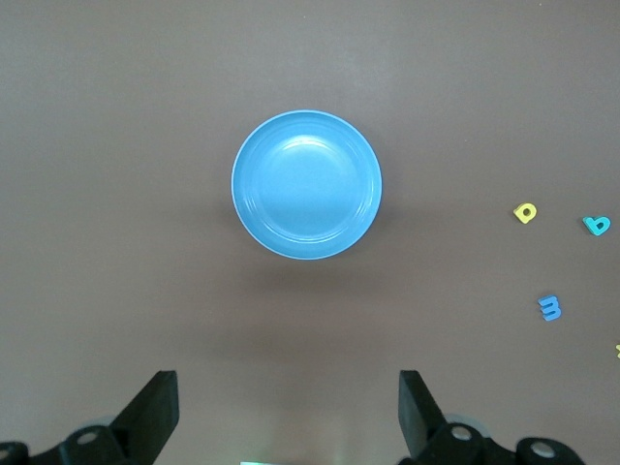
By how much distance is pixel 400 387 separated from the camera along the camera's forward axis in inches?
5.98

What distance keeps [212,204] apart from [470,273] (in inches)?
15.03

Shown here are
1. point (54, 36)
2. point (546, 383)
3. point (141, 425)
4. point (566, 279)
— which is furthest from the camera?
point (546, 383)

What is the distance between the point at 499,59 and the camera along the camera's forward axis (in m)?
0.467

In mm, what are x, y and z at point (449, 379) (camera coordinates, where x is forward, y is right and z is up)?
(589, 215, -225)

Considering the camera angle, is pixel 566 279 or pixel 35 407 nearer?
pixel 566 279

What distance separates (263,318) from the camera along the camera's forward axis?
1.868 ft

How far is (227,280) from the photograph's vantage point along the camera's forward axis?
0.555m

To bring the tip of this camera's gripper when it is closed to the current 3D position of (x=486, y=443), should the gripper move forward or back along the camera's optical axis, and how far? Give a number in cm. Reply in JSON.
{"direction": "back", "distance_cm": 6.4}

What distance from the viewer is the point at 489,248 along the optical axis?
53.3 cm

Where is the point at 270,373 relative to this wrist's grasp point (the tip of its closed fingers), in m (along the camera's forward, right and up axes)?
(0.431, -0.057, -0.155)

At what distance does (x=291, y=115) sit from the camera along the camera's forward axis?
47.1 centimetres

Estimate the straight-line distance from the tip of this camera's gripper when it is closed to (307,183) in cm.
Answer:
36.9

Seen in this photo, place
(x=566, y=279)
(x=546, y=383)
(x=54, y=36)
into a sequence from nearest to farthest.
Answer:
1. (x=54, y=36)
2. (x=566, y=279)
3. (x=546, y=383)

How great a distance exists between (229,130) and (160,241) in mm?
189

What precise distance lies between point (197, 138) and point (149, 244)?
170mm

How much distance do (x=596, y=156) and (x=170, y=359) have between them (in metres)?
0.681

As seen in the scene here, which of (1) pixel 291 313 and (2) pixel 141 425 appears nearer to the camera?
(2) pixel 141 425

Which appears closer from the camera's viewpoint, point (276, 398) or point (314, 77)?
point (314, 77)

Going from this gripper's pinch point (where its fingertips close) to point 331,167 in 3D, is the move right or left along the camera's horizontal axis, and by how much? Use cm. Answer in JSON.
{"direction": "right", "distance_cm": 3.5}

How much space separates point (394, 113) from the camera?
488 mm

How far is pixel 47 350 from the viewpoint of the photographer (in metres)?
0.594

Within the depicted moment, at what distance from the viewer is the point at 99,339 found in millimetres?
587

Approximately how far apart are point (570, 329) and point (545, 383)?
0.315ft

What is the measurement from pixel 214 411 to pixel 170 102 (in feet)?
1.584

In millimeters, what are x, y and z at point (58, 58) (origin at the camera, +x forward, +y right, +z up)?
(480, -328, 230)

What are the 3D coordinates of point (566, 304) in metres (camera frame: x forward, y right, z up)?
(0.552, 0.376, -0.101)
